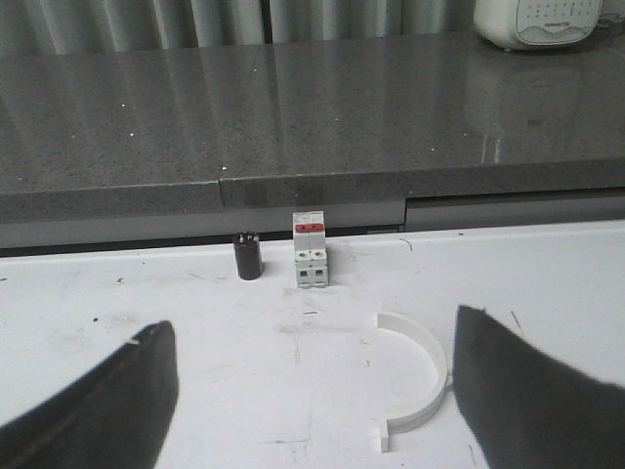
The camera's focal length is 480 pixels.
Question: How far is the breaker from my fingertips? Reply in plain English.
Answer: Estimated at 0.403 metres.

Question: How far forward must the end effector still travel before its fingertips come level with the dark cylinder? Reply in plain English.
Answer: The dark cylinder: 0.395 metres.

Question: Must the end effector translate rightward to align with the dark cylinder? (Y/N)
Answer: N.

